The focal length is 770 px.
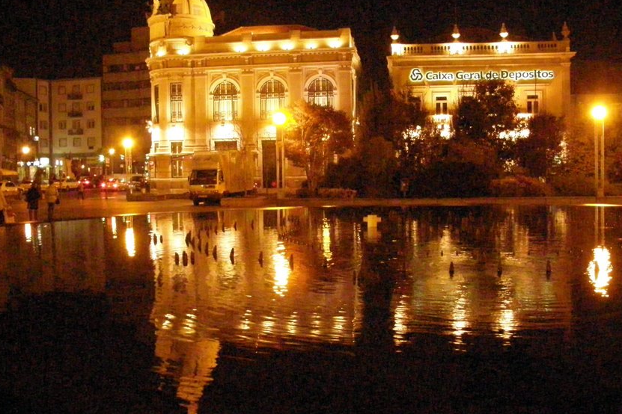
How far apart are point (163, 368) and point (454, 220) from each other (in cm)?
2059

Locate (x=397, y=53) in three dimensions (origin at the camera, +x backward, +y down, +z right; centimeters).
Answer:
(-6292, -1256, 709)

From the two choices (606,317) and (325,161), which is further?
(325,161)

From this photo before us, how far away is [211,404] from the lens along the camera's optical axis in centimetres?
656

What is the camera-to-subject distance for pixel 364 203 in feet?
132

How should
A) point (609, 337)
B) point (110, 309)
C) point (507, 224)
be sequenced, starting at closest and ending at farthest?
1. point (609, 337)
2. point (110, 309)
3. point (507, 224)

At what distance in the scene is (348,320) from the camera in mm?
9902

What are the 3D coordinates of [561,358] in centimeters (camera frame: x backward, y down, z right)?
(-794, 155, 257)

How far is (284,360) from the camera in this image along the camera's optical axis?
7.93 meters

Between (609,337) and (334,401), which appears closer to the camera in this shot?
(334,401)

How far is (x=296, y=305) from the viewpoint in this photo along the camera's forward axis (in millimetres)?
10891

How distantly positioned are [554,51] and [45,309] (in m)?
57.8

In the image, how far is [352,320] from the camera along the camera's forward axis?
989 cm

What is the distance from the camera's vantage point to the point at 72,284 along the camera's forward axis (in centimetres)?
1331

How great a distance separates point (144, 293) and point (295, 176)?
166 ft

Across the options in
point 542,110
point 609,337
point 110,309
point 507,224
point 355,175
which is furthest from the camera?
point 542,110

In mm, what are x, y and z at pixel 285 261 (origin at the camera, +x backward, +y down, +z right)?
(-15835, 1107, -519)

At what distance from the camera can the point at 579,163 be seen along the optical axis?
50698 mm

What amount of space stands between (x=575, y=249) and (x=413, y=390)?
12.0m

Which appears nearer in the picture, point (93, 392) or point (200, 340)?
point (93, 392)

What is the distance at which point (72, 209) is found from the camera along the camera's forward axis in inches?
1488

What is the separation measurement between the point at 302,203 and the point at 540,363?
33231mm

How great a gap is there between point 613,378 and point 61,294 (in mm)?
8463
